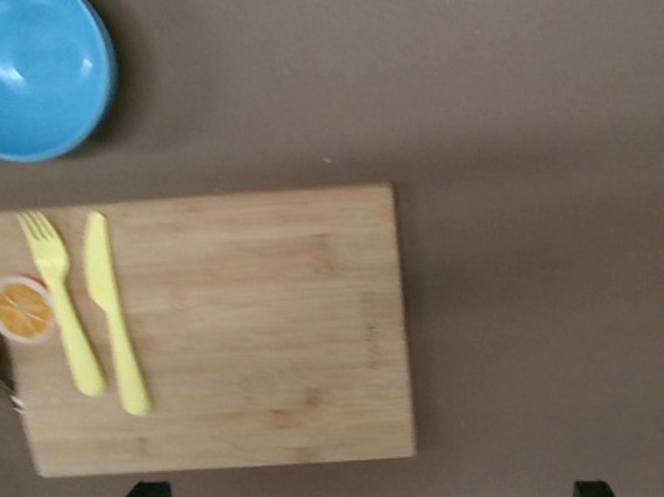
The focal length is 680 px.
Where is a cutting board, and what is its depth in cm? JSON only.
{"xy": [261, 294], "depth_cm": 54.0}
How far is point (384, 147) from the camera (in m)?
0.518
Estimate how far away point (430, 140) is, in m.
0.516
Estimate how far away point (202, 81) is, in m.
0.505
